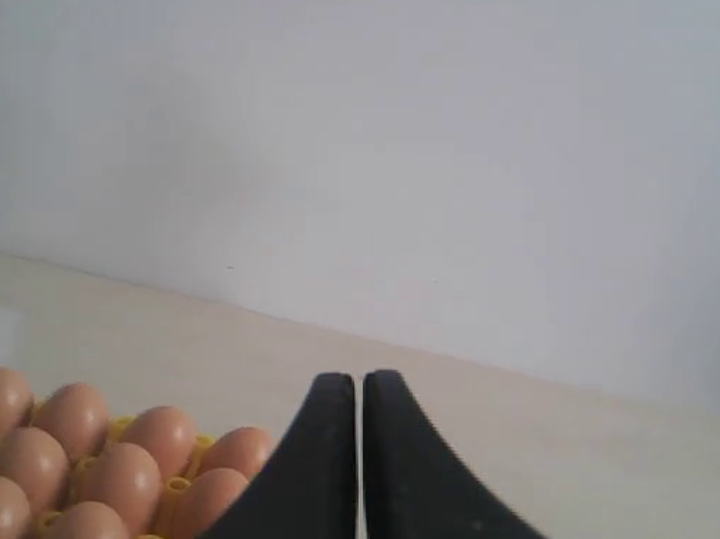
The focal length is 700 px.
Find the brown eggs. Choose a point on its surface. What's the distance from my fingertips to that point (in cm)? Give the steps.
Where the fingertips would meet: at (358, 426), depth ≈ 12.0 cm
Brown eggs: at (117, 482), depth ≈ 34.8 cm
Ahead = object depth − fingertip depth = 34.8 − 12.0 = 22.8 cm
Right of the fingertips ≈ -11.6 cm
Down from the fingertips ≈ 9.1 cm
Straight-line distance = √(ahead² + right² + down²) = √(22.8² + (-11.6)² + 9.1²) = 27.2 cm
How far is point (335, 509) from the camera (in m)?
0.08
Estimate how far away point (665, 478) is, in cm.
60.2
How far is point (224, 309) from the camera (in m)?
0.72
